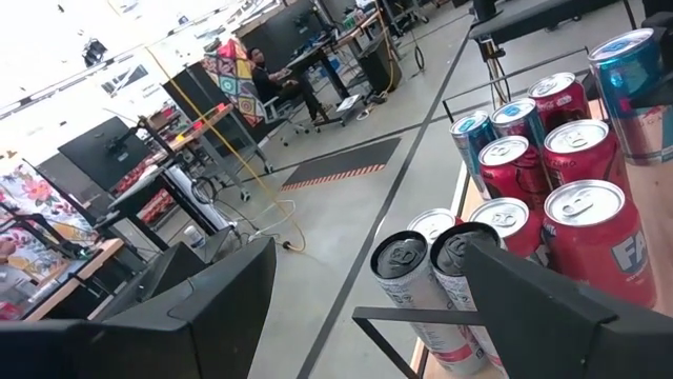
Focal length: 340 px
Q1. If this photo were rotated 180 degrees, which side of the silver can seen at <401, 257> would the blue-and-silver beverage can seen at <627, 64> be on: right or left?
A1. Left

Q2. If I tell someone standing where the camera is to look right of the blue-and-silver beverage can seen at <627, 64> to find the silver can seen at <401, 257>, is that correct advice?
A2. No

